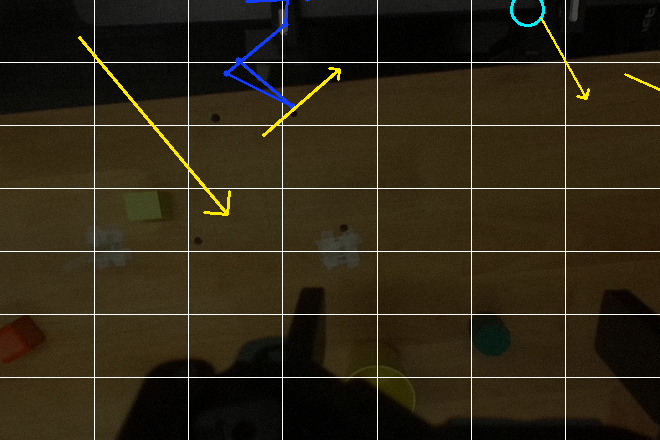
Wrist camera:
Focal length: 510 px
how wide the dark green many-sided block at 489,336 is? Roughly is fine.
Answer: 39 millimeters.
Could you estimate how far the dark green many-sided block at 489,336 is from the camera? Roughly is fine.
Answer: 547 millimeters.
